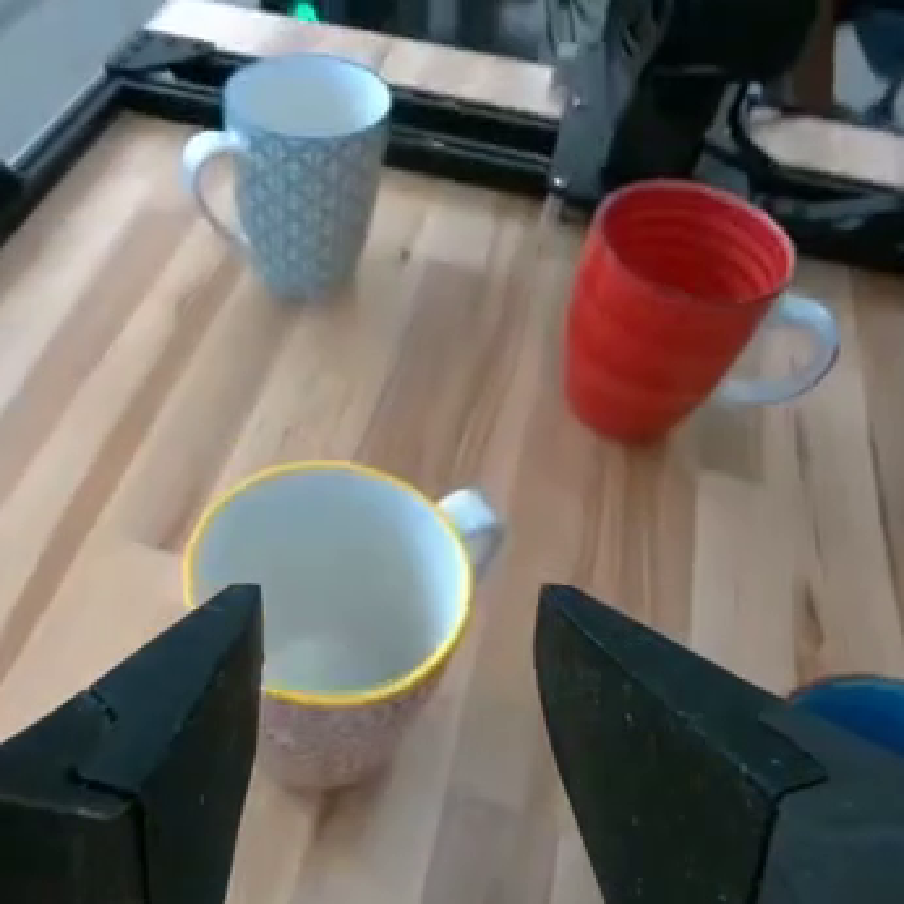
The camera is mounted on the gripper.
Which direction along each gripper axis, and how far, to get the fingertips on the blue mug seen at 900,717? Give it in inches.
6.0 inches to the right, then 3.7 inches down, then 4.3 inches forward
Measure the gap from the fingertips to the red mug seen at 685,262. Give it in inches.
around 14.2 inches
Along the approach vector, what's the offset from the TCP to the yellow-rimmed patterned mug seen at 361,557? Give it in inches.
around 6.2 inches
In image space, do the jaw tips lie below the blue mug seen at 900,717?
nope
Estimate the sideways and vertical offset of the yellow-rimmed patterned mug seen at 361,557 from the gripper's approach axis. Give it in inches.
0.1 inches to the left, then 2.6 inches down
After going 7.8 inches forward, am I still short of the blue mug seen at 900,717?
nope
